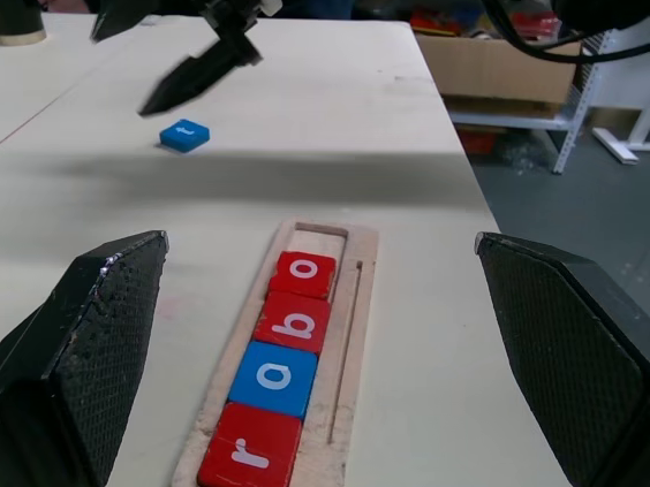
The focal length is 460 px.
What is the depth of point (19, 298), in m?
0.244
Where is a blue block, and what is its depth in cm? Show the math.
Position in the image: (274, 377)
Edge pixels: (239, 369), (312, 387)
Apparent size = sqrt((312 - 239)^2 + (387 - 369)^2) = 75 px
Real size ≈ 3.2 cm
Depth = focal length * real size / apparent size = 460 * 3.2 / 75 = 19.6 cm
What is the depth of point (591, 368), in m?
0.067
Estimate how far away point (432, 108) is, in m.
0.469
